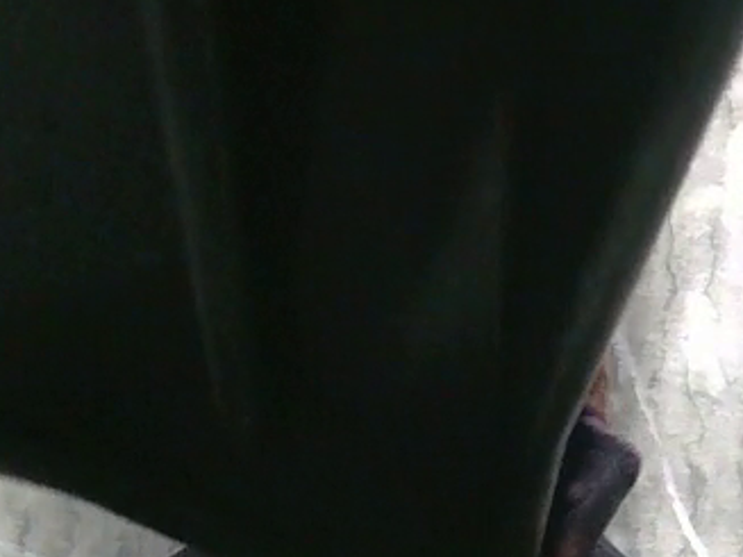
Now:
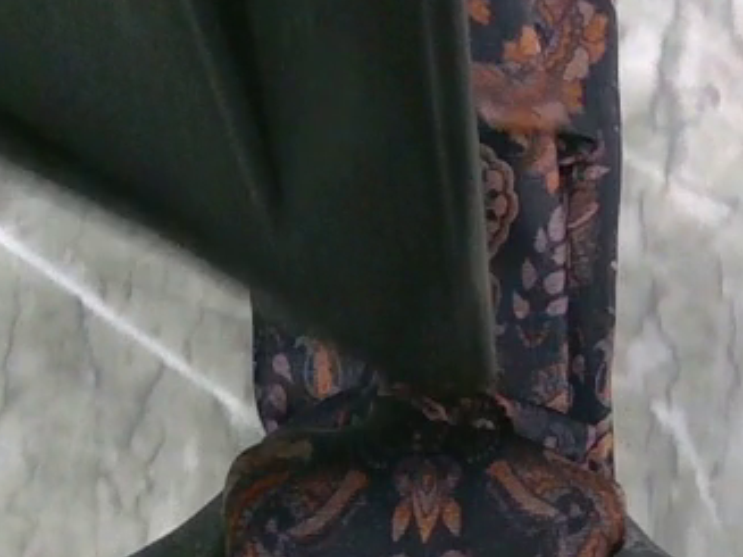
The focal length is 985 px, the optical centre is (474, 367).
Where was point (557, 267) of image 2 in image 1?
moved
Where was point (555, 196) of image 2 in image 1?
moved
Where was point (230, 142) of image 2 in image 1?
moved
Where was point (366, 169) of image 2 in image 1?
moved
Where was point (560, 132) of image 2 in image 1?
moved
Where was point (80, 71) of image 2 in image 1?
moved
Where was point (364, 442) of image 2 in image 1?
moved
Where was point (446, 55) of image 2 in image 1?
moved
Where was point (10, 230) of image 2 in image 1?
out of view
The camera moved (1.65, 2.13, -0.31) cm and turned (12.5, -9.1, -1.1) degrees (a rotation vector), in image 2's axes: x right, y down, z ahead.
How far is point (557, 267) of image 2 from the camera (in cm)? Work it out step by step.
Match in image 1: it moved, so can't triangulate
Depth by eye ~ 11.5 cm
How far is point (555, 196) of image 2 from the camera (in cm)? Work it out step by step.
Match in image 1: it moved, so can't triangulate
Depth by eye ~ 11.5 cm
